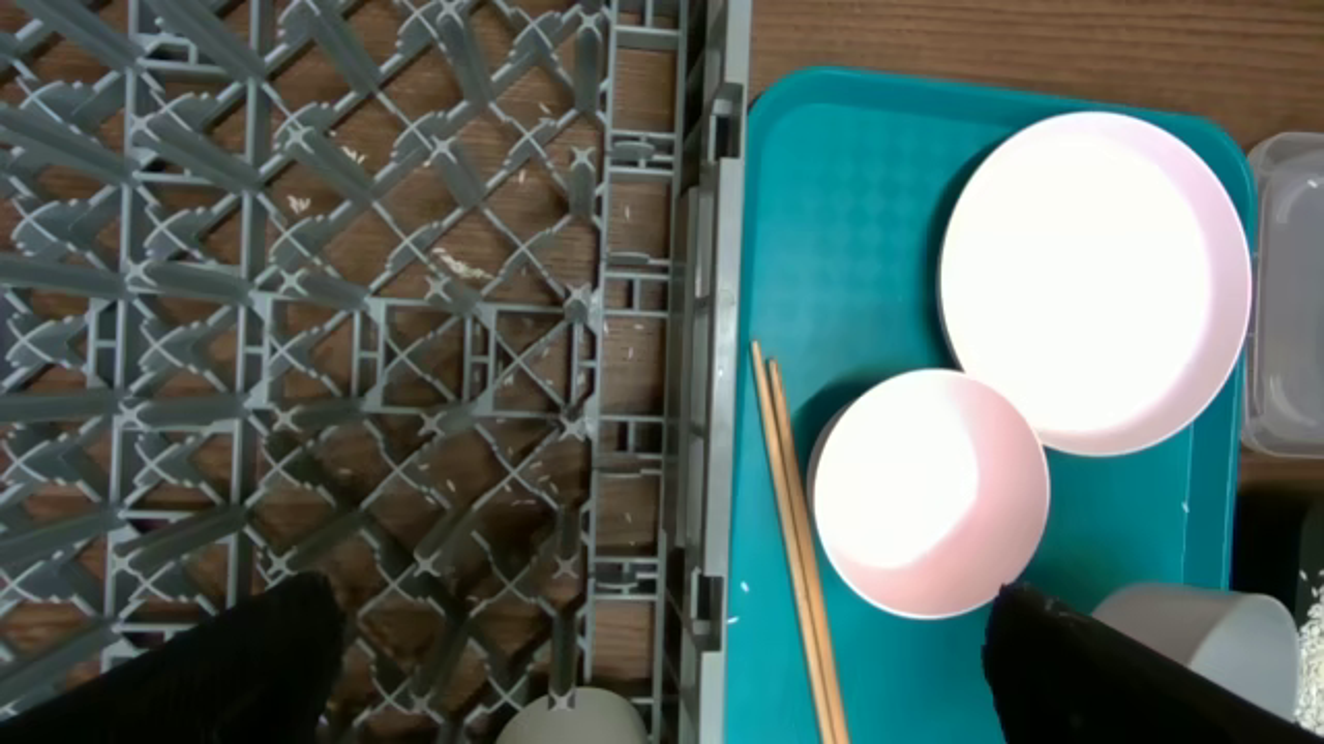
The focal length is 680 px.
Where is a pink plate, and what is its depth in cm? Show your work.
Position in the image: (1097, 259)
Endpoints: (980, 169), (1219, 389)
Size in the image = √((1219 − 980)² + (389 − 169)²) = 325 px
Real size ≈ 18.4 cm
Depth = focal length × real size / size in the image = 680 × 18.4 / 325 = 38.5 cm
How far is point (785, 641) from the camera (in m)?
0.36
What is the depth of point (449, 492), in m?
0.33
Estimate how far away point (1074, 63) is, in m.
0.39
